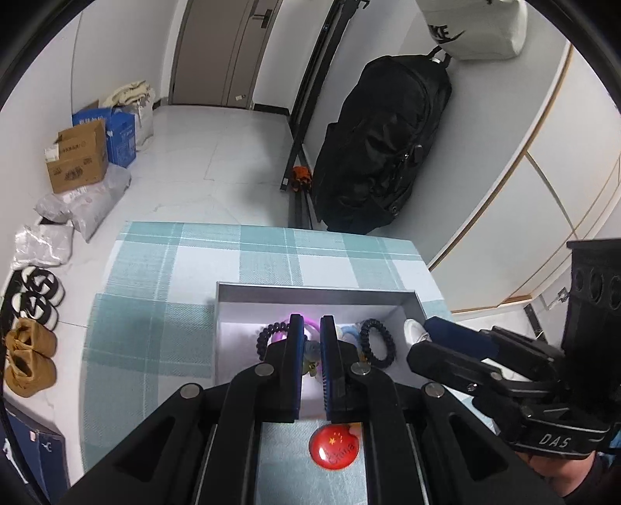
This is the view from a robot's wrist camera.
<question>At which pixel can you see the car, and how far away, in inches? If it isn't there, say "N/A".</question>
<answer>N/A</answer>
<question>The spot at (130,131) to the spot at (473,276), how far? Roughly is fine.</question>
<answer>approx. 60 inches</answer>
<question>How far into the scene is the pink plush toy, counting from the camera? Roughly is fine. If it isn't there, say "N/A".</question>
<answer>N/A</answer>
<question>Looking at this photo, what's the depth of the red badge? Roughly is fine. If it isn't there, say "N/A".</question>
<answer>approx. 6 inches</answer>
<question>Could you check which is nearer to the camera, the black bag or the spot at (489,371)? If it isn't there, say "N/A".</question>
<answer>the spot at (489,371)</answer>
